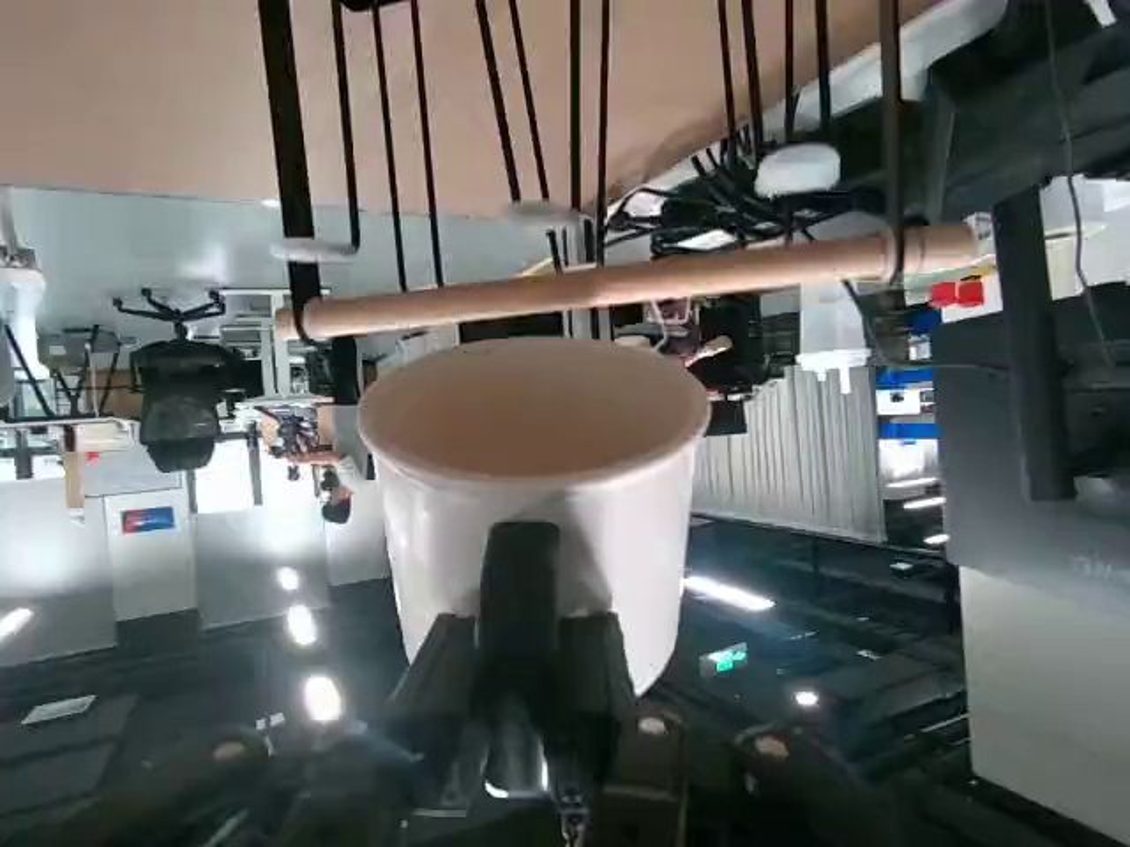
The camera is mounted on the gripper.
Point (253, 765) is 264 mm above the table.
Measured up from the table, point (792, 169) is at 162 mm.
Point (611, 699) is 266 mm above the table.
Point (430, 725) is 265 mm above the table.
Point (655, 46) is 0 mm above the table.
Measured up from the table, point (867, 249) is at 171 mm.
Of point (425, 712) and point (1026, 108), point (425, 712) is higher.
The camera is 219 mm above the table.
